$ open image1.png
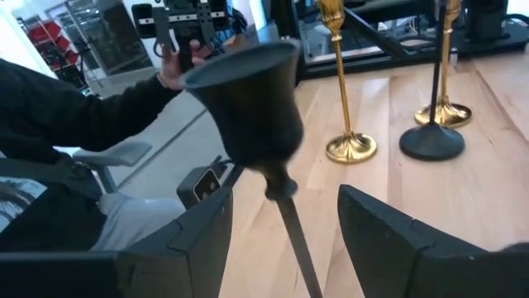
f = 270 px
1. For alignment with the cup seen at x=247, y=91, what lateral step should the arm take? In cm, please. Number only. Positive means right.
-1.4
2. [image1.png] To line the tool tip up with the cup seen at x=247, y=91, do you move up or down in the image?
up
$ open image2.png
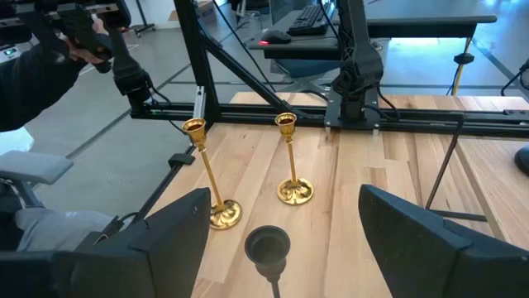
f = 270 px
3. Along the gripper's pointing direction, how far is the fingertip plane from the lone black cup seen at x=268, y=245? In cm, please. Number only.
6.6
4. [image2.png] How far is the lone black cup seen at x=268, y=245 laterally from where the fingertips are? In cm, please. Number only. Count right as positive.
-0.6
